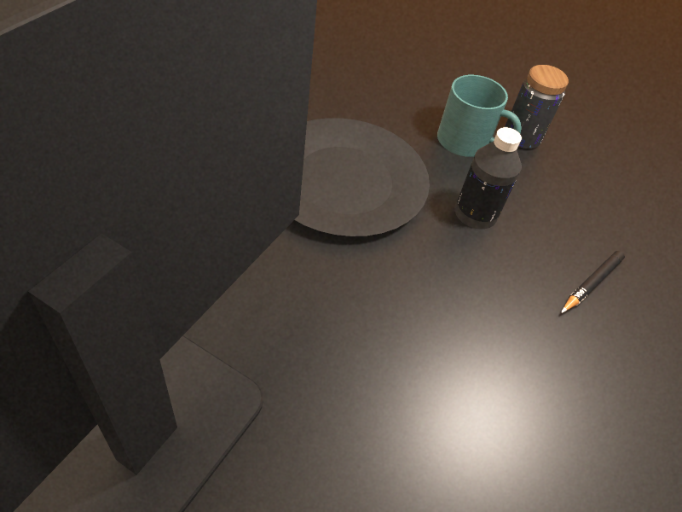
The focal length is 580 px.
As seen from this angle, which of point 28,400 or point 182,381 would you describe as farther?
point 182,381

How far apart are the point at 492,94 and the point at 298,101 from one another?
0.46 meters

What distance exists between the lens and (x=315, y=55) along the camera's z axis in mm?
1014

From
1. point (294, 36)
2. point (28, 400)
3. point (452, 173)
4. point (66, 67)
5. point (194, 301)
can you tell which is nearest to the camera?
point (66, 67)

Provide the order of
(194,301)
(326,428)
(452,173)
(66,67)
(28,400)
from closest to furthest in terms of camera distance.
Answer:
(66,67) → (28,400) → (194,301) → (326,428) → (452,173)

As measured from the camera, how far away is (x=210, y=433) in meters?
0.56

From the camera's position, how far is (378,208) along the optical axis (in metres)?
0.79

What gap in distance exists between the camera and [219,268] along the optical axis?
1.764 feet

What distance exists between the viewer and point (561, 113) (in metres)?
0.99

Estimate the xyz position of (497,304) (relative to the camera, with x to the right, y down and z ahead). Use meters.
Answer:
(0.193, 0.060, 0.716)

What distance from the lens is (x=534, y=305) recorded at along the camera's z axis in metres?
0.72

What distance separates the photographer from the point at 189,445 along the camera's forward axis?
55.5 cm

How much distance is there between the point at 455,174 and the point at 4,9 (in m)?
0.82

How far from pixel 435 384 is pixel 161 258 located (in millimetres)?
340

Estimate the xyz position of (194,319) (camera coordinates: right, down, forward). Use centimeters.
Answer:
(-13.7, 6.0, 54.4)

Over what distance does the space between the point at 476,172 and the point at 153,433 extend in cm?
48.2

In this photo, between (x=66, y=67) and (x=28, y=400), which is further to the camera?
(x=28, y=400)

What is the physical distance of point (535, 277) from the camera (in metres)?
0.75

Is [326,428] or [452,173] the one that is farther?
[452,173]

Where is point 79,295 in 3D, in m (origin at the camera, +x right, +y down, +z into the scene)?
(-0.150, 0.023, 0.332)

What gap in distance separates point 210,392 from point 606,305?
1.628 feet

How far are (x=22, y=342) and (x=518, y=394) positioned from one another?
0.50m

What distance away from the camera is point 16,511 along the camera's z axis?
502mm
